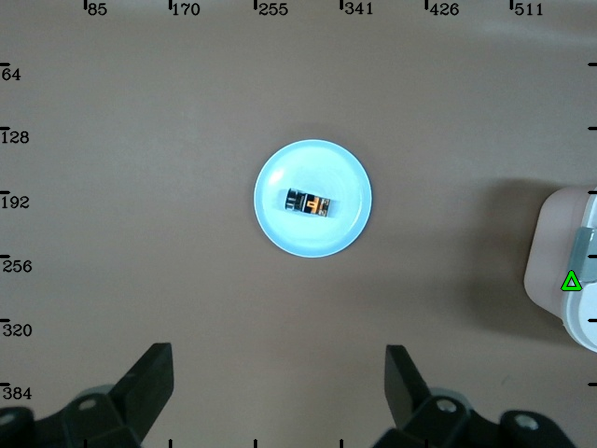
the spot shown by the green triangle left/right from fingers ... 0.342 m right
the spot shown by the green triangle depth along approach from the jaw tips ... 0.275 m
